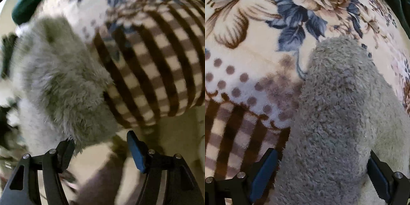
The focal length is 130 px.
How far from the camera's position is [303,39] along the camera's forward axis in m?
0.17

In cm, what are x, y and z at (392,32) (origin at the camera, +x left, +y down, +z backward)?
(-31.1, -27.9, -33.8)

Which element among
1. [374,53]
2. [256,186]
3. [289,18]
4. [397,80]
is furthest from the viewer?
[397,80]

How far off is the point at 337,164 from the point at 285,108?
3.80 inches

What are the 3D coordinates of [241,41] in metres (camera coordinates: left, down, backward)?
(0.085, -0.080, -0.131)

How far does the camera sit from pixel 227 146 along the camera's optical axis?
0.12 m

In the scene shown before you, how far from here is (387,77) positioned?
27.6 centimetres

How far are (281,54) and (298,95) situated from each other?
6.0 cm

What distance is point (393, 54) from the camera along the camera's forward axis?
0.32 meters

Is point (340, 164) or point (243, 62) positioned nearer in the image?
point (340, 164)

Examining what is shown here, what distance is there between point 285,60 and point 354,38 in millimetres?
165

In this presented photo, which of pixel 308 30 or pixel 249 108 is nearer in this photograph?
pixel 249 108

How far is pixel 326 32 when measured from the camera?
0.634ft

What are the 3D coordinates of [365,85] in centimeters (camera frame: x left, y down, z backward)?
(-5.0, -1.6, -10.2)

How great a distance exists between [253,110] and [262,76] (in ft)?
0.14

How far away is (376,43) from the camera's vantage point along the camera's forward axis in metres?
0.27

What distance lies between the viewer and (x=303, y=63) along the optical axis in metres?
0.17

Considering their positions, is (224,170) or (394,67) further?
(394,67)

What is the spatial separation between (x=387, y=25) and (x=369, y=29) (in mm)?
162

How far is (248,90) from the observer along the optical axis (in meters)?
0.14

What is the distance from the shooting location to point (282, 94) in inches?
6.16

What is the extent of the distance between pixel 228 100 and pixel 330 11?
0.24 meters

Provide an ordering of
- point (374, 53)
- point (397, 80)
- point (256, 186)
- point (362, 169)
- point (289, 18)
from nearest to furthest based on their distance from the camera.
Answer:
point (256, 186)
point (362, 169)
point (289, 18)
point (374, 53)
point (397, 80)
